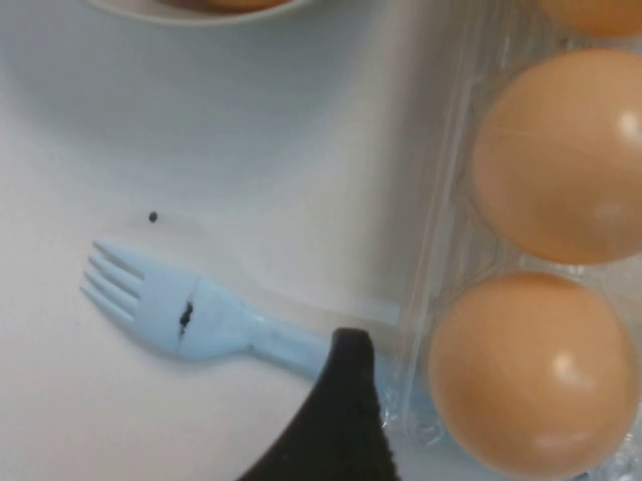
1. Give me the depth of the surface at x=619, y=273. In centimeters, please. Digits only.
16
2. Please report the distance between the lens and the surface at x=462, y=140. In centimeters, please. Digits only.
17
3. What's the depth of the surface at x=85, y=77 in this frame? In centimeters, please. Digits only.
19
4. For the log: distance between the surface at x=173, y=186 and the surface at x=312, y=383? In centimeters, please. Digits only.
8
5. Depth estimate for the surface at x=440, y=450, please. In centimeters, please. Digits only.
7
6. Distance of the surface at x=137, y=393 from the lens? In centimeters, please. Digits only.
21
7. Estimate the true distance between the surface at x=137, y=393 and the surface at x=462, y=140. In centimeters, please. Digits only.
13
